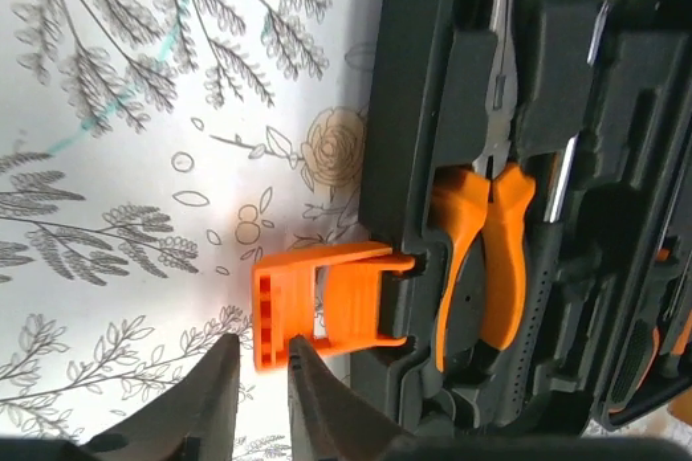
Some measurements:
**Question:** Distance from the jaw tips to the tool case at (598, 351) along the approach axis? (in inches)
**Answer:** Approx. 2.1 in.

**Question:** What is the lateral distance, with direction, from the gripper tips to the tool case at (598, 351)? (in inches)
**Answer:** 6.4 in to the right or so.

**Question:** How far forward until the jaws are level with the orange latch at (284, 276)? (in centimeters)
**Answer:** 1.6 cm from the fingertips.

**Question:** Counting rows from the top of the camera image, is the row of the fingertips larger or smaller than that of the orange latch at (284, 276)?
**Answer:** The row number is larger for the fingertips.

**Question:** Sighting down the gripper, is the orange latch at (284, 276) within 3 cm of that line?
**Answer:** yes

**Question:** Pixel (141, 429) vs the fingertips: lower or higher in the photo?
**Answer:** In the photo, pixel (141, 429) appears lower than the fingertips.

